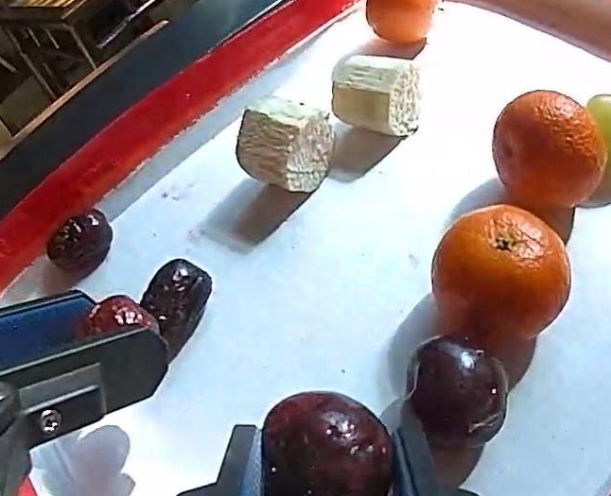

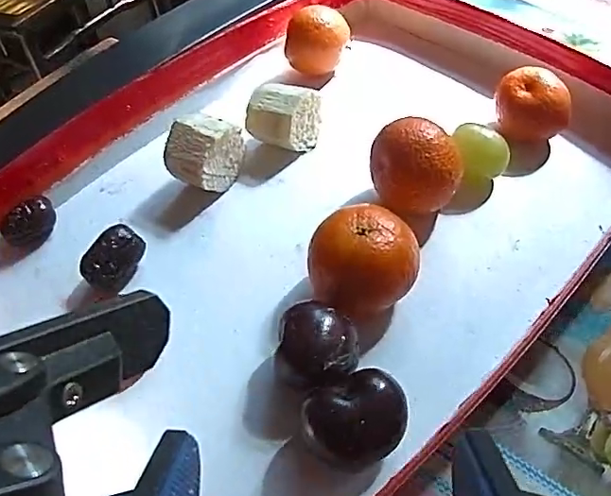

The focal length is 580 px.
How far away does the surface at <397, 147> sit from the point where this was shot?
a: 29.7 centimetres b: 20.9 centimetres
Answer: b: 20.9 centimetres
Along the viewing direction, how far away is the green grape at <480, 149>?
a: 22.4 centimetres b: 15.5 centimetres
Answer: a: 22.4 centimetres
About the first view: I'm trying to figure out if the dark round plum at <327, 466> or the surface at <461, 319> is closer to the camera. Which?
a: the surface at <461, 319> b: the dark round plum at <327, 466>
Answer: b: the dark round plum at <327, 466>
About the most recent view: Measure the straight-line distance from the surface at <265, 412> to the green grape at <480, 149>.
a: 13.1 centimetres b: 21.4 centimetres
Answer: a: 13.1 centimetres
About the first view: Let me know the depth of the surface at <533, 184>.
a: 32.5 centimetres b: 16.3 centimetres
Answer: b: 16.3 centimetres
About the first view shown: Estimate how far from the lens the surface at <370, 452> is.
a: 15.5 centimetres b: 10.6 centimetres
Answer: b: 10.6 centimetres
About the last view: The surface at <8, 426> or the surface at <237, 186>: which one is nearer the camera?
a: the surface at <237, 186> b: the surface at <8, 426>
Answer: b: the surface at <8, 426>
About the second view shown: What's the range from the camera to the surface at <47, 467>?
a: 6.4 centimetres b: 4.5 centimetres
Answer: a: 6.4 centimetres
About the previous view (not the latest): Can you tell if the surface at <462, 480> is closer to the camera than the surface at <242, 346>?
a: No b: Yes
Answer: b: Yes
